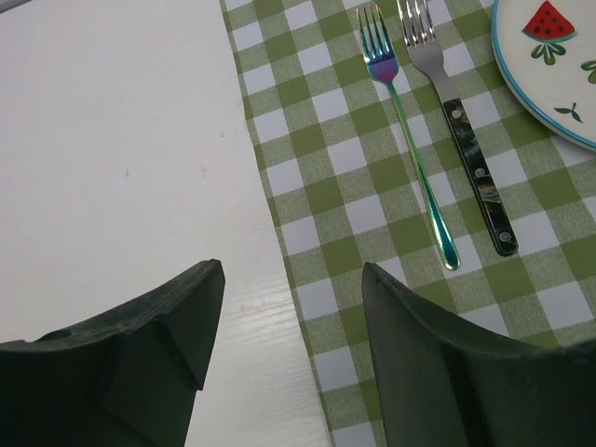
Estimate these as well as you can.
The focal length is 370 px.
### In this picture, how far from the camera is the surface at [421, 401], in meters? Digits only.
0.072

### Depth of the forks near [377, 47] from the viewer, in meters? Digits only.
0.293

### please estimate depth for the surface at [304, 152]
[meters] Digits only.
0.285

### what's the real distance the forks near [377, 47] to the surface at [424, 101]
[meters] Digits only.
0.063

